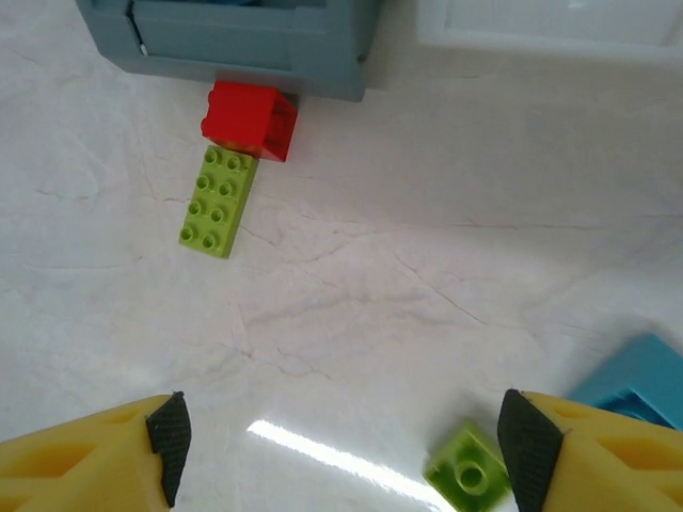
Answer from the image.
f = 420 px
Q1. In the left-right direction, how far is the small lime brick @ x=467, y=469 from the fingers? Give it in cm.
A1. 5.9 to the right

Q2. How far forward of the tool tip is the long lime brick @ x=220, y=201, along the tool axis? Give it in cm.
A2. 17.1

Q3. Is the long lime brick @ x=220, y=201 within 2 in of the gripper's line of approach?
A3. no

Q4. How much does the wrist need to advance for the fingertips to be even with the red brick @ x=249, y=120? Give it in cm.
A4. 16.5

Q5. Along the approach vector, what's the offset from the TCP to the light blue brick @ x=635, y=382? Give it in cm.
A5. 5.8

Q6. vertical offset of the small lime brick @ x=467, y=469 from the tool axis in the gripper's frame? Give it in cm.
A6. 10.1 down

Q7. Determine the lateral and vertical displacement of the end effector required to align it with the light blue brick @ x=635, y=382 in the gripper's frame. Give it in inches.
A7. 4.6 to the right, 1.7 down

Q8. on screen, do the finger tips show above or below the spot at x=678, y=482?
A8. above

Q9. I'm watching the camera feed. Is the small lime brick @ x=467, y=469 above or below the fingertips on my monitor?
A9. below

